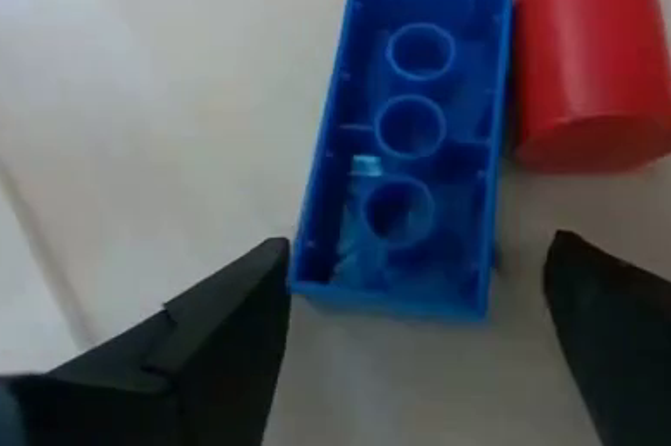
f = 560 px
Taken left-right from the claw, the blue block at (409, 148) is located 0.002 metres left.
In its own frame, the gripper should go toward the red cylinder block at (589, 12) by 0.030 metres right and 0.048 metres up.
Measured in the wrist cam image, the blue block at (409, 148)'s vertical distance from the end effector's aim line is 0.024 metres up.
